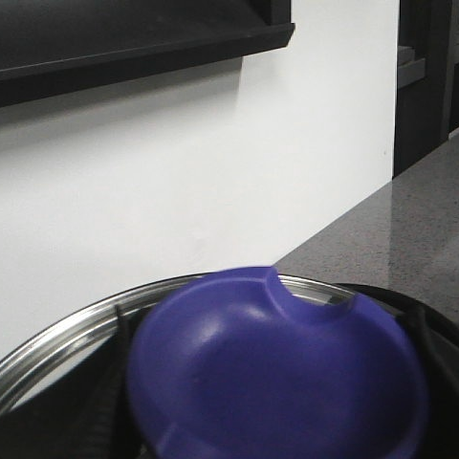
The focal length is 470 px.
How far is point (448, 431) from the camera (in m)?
0.077
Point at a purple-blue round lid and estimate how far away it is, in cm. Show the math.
Pixel: (245, 370)
Opposite edges: (128, 363), (419, 363)
Span in the image = 419 - 128 = 291 px
True span ≈ 5.2 cm
Distance = focal length · true span / span in the image = 470 · 5.2 / 291 = 8.4 cm
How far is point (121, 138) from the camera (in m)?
0.443
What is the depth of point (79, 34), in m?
0.337
